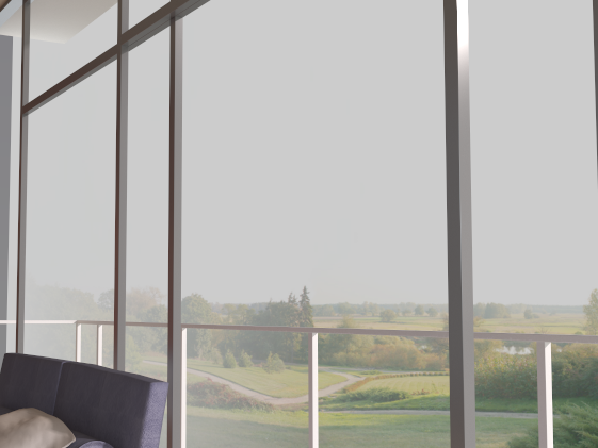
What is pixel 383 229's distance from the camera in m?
23.1

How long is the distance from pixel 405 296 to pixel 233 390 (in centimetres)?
474

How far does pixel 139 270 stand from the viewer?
2366 cm

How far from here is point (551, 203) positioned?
2265 cm

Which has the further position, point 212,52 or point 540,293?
point 212,52

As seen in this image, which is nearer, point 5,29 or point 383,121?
point 5,29

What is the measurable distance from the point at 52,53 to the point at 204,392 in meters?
9.68

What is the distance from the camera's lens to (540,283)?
2252 centimetres

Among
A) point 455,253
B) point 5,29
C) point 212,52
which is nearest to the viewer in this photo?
point 455,253

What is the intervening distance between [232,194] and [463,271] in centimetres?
2133

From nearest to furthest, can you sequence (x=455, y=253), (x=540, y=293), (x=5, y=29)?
(x=455, y=253) < (x=5, y=29) < (x=540, y=293)

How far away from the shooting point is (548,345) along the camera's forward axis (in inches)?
124

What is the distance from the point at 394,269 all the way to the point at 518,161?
3828mm

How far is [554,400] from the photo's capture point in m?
22.2

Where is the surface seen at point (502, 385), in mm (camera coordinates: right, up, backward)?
(4673, -3749, -22401)

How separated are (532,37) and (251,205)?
25.4 feet

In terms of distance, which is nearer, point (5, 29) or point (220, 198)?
point (5, 29)

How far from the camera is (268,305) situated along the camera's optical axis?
23.2m

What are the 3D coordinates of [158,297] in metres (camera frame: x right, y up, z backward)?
(-3.53, -1.85, -23.54)

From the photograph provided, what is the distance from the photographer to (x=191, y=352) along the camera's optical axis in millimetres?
23301

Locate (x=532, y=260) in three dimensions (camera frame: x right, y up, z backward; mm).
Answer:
(5375, -846, -22588)

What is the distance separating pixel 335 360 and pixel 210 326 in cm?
1808

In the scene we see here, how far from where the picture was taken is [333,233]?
23.2 m
